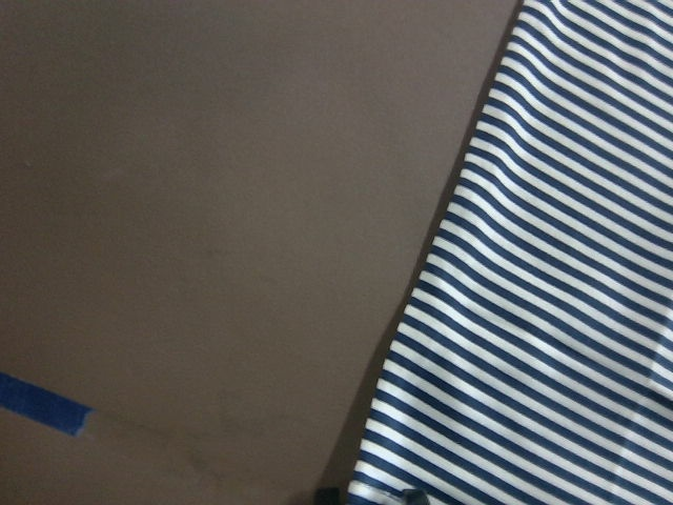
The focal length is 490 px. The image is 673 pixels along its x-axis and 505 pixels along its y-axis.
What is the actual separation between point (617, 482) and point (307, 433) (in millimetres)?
106

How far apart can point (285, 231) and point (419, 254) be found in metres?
0.047

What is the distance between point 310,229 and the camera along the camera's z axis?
16.9cm

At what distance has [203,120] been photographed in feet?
0.561

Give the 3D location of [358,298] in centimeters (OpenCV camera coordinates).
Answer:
(0.7, 1.5, 16.7)

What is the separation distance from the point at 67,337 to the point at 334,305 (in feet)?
0.291

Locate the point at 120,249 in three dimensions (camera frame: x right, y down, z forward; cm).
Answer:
(-7.3, -0.2, 16.5)

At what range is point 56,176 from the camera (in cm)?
16.6

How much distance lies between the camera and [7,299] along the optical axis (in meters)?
0.161

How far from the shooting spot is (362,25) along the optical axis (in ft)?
0.583

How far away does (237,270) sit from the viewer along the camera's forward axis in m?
0.166

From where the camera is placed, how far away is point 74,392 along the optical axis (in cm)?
15.9

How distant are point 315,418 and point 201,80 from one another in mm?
123

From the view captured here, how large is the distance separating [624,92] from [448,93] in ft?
0.221

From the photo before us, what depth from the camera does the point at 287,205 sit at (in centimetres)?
16.9

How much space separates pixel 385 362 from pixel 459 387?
26 millimetres

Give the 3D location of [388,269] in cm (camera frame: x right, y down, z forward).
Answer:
(1.8, 0.5, 16.9)

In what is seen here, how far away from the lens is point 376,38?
0.177 m
